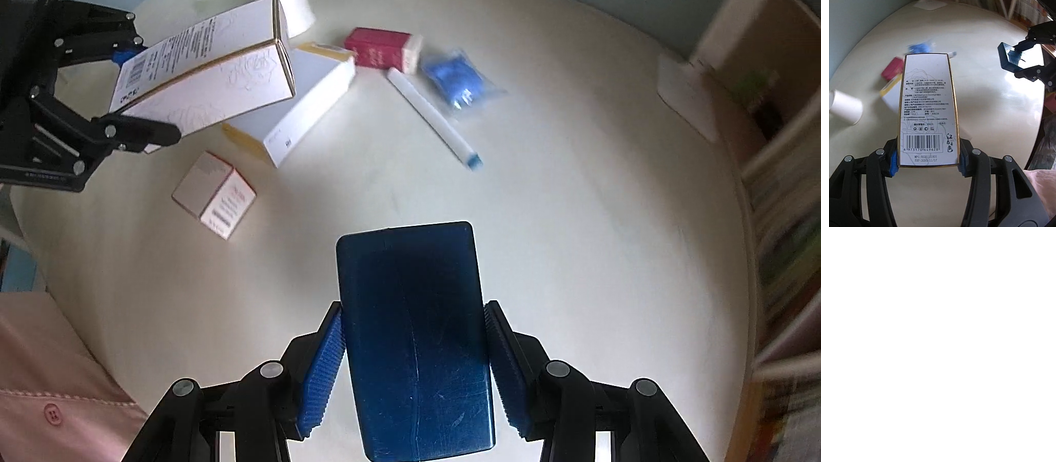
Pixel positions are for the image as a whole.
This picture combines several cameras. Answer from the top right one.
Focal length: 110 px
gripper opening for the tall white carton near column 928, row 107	46 millimeters
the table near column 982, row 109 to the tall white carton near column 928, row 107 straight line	194 millimeters
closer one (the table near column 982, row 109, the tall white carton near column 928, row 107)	The tall white carton
